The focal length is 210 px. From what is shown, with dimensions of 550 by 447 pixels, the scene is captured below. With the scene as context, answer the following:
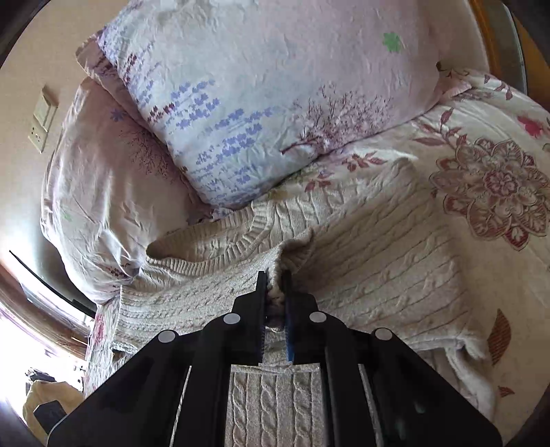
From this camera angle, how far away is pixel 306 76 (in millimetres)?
157

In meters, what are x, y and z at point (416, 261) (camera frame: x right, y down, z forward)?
(0.091, 0.024, 0.112)

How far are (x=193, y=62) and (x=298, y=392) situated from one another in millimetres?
293

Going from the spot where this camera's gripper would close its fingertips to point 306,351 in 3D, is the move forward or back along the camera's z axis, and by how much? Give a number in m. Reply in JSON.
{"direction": "back", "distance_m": 0.067}

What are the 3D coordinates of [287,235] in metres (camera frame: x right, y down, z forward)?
(0.013, 0.012, 0.211)

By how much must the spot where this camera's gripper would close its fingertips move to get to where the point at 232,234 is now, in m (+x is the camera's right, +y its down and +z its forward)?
(-0.054, -0.023, 0.135)

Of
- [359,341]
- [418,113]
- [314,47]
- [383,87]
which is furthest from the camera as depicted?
[418,113]

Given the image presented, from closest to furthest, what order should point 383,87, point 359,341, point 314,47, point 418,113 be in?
point 359,341, point 314,47, point 383,87, point 418,113

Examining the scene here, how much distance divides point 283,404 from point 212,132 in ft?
0.835

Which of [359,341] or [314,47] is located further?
[314,47]

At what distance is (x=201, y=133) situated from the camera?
0.209 meters

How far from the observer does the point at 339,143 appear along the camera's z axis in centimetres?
23.1

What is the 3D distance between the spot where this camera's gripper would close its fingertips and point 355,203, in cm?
9.1

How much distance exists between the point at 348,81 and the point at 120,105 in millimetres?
295

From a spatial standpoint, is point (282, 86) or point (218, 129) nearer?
point (282, 86)

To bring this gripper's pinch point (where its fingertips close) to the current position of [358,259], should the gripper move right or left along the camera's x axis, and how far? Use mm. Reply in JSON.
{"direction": "right", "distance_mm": 58}

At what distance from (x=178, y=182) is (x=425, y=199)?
0.959 feet

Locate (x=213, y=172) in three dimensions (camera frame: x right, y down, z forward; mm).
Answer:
(-75, -62, 248)

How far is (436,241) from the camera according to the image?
108 mm

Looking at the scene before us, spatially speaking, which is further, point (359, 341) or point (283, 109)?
point (283, 109)

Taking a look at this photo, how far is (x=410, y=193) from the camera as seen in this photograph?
5.25 inches

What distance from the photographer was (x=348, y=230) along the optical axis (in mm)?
158

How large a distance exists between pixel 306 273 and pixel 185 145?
19.5 centimetres

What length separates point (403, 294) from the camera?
0.111 meters

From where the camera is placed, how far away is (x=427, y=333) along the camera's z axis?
88mm

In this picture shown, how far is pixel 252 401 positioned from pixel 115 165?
11.91 inches

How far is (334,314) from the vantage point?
5.12 inches
